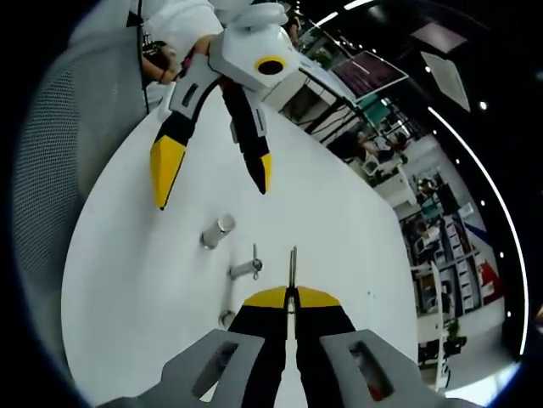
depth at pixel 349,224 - 47.3 cm
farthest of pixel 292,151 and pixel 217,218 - pixel 292,151
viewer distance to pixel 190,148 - 25.0 cm
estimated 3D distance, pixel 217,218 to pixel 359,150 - 238.5 cm
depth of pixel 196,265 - 18.6 cm
